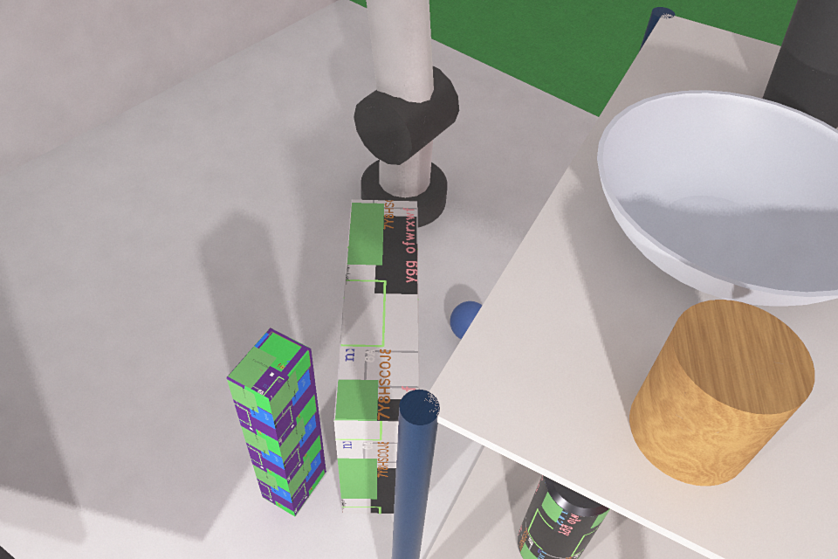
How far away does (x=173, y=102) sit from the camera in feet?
3.238

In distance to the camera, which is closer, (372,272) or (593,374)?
(593,374)

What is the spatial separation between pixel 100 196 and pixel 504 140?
1.748ft

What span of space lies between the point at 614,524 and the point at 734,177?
33.6cm

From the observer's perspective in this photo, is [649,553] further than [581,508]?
Yes

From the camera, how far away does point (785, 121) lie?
0.411 meters

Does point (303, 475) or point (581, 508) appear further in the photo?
point (303, 475)

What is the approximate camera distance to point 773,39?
274.8cm

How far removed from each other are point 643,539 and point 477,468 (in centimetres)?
15.5

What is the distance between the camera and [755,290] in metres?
0.315

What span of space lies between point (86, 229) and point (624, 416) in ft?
2.321

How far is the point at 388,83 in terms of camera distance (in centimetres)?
72.1

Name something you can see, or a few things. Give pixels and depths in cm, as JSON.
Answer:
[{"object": "cylinder", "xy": [719, 391], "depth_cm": 26.0}, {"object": "bowl", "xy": [727, 194], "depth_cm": 42.0}]

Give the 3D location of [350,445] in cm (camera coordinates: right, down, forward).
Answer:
(-5.1, 12.3, 51.4)

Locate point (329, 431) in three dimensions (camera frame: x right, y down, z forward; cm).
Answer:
(-8.6, 14.5, 66.3)

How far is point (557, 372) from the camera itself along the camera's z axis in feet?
1.102

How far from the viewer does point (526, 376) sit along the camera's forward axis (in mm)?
334

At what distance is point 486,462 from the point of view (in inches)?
25.34
